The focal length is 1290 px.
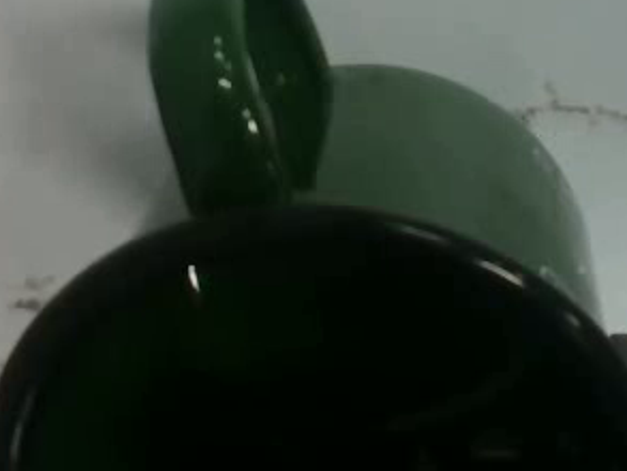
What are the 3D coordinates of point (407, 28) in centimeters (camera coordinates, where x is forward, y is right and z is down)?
(25.9, 1.9, -4.2)

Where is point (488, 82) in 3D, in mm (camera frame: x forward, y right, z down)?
(262, 36, -31)

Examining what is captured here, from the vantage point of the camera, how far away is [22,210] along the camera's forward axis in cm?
28.3

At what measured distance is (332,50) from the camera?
26.3 cm

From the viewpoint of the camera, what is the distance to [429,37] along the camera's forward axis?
25.9 cm

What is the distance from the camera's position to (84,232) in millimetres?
284

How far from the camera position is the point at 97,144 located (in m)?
0.275

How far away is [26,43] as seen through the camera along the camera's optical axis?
26.8cm

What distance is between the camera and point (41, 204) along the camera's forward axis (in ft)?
0.926

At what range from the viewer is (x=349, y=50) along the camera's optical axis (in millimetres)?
262

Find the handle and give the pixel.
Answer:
(238, 76)
